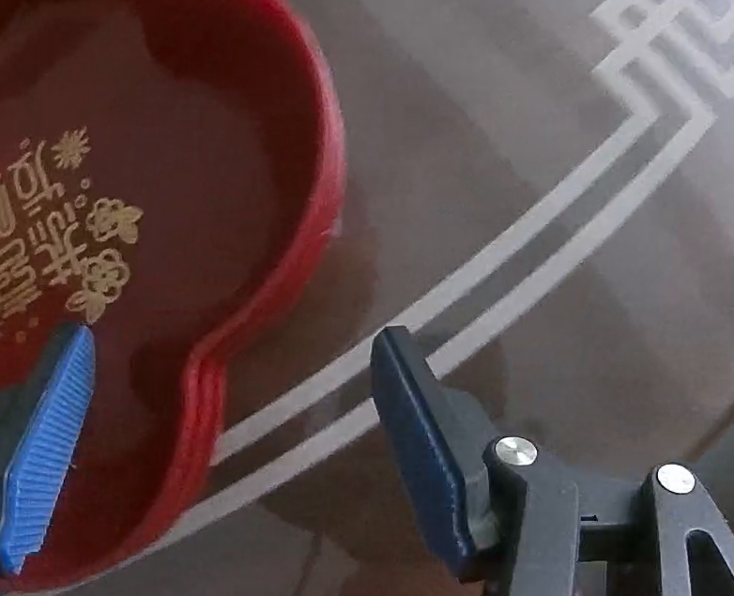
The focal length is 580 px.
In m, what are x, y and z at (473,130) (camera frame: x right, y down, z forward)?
(0.030, -0.044, 0.152)

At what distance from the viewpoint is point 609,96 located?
149 millimetres

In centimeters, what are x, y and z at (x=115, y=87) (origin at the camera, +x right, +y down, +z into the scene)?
(-6.7, -5.6, 13.9)

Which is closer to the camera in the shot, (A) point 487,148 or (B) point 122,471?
(B) point 122,471

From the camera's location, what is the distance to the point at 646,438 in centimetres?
13.6

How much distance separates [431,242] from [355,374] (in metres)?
0.038

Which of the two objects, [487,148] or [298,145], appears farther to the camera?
[487,148]

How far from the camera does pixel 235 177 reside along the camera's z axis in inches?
5.13

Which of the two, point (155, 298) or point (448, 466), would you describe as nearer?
point (448, 466)

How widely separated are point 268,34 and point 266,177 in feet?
0.107

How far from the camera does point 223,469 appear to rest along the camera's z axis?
0.145 meters

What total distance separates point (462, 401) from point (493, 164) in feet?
0.245

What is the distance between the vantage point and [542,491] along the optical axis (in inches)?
3.03

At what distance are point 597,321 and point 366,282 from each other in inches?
2.42

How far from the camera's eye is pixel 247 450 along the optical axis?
145 mm

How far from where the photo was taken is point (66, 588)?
143 millimetres

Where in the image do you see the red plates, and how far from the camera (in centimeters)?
[235, 90], 13.0 centimeters

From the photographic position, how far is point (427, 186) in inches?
5.94

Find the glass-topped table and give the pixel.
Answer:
(562,145)
